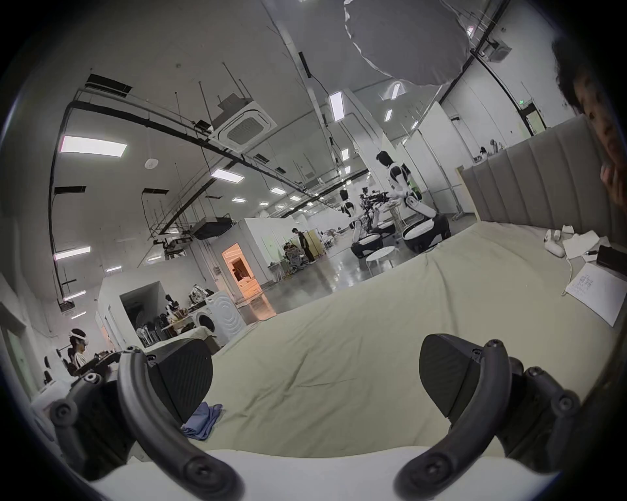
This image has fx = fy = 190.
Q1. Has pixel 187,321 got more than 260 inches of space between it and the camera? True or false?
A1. false

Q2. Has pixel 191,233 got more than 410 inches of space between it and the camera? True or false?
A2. false

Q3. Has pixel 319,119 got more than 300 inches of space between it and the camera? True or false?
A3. false

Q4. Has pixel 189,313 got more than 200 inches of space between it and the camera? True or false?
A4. false

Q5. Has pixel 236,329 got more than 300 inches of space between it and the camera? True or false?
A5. false

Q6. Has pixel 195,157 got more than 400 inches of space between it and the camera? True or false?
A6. false

